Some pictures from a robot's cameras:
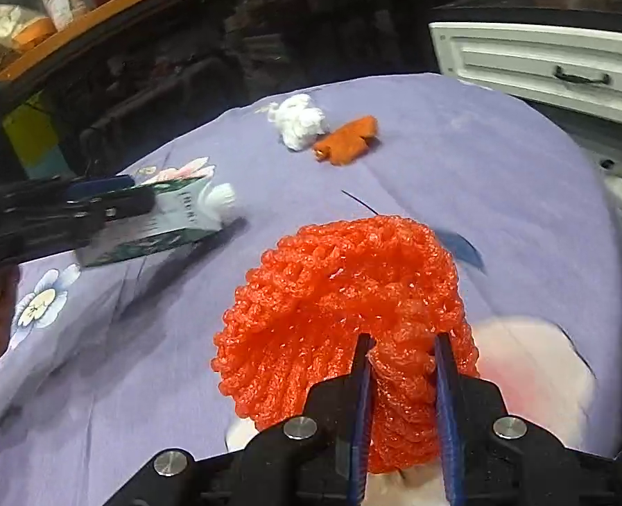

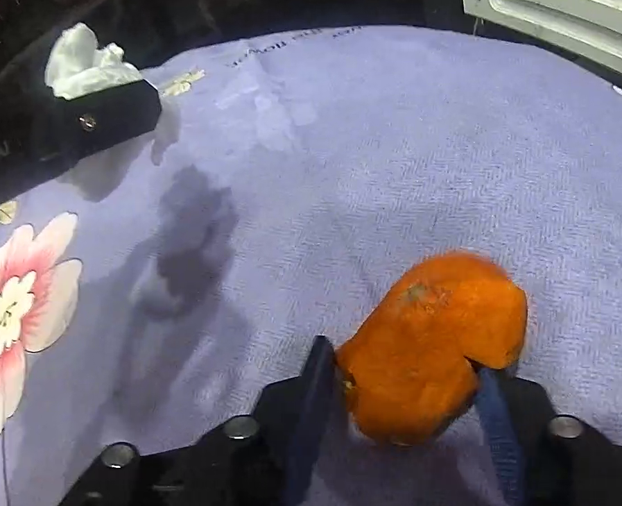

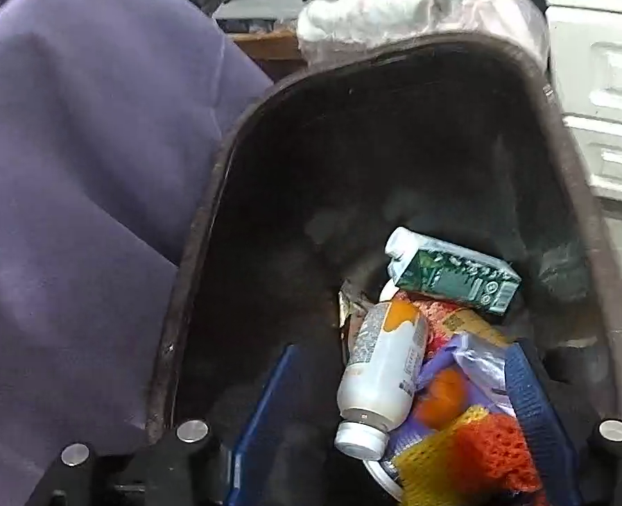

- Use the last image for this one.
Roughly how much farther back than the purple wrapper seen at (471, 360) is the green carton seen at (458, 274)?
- The green carton seen at (458, 274) is farther by 8.8 cm.
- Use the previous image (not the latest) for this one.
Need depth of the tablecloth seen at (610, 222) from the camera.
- I'd say 12.8 cm.
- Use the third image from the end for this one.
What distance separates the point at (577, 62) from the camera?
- 52.4 cm or so.
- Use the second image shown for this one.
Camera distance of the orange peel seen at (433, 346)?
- It's 10.5 cm away.
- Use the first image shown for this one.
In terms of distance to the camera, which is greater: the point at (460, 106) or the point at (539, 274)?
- The point at (460, 106) is the farther one.
